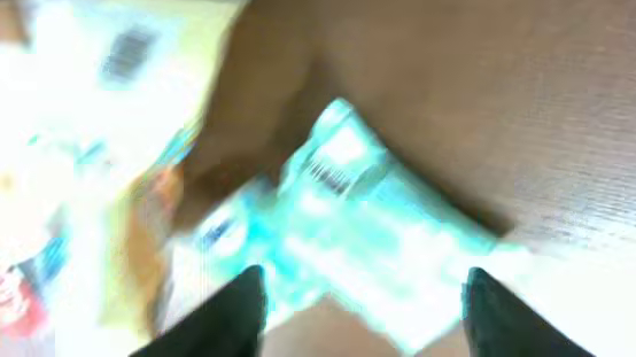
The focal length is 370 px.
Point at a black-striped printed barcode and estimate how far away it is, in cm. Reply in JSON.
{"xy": [126, 59], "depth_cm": 16.0}
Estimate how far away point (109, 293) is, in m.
0.18
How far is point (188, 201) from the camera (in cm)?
24.0
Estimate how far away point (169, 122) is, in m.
0.17
